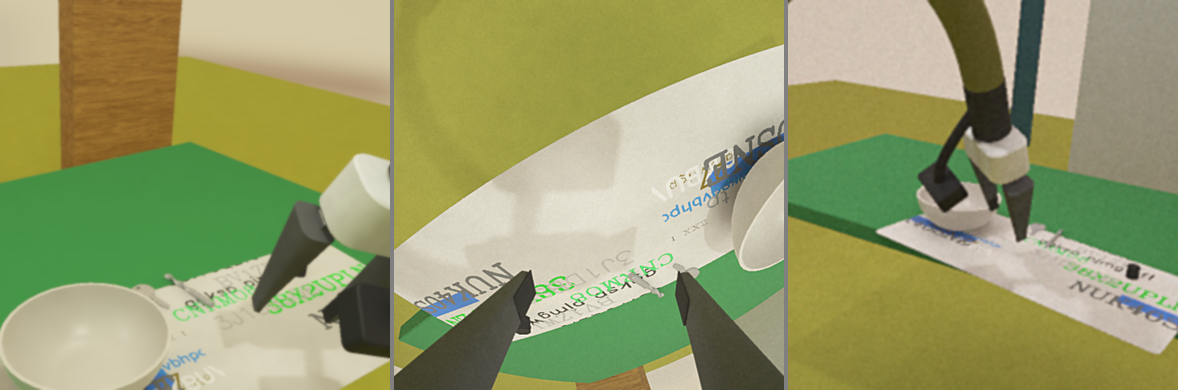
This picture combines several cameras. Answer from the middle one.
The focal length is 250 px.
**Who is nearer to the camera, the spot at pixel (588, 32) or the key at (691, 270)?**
The key at (691, 270).

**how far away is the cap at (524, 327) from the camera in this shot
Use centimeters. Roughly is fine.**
24 centimeters.

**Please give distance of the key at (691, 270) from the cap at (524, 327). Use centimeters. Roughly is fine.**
20 centimeters.

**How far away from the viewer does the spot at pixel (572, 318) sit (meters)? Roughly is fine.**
0.28 meters.

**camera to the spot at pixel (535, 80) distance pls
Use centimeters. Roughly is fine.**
71 centimeters.

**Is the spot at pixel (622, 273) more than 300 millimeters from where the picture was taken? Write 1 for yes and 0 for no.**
0

